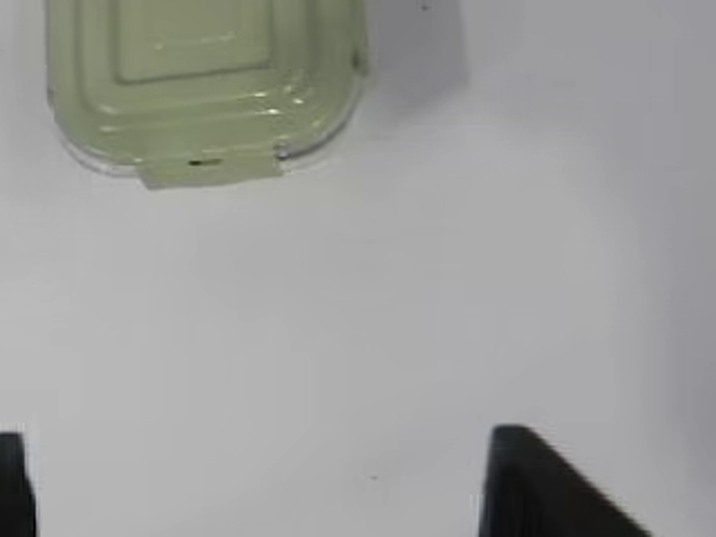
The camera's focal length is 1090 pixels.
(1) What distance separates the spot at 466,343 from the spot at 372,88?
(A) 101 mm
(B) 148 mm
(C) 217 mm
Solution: A
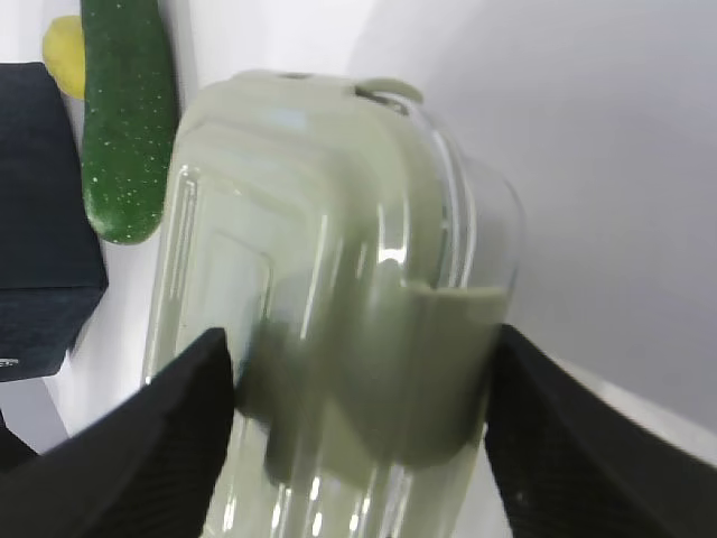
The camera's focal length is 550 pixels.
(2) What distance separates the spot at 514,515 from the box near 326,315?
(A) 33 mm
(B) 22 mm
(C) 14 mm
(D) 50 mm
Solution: D
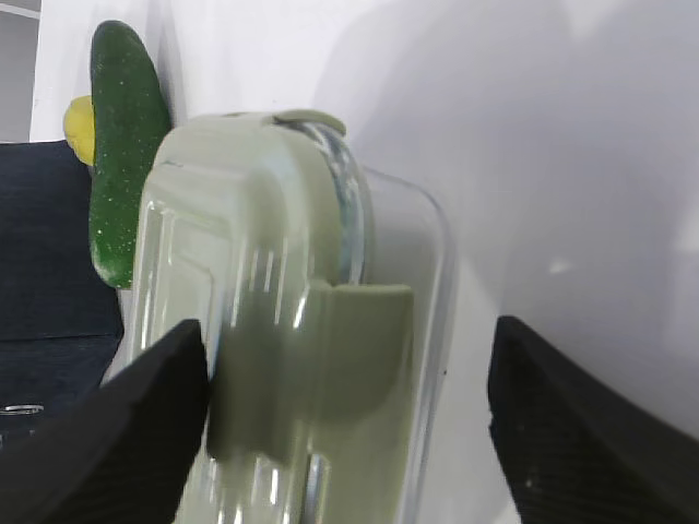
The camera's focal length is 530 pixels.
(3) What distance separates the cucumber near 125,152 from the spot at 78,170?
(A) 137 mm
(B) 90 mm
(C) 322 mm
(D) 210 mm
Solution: D
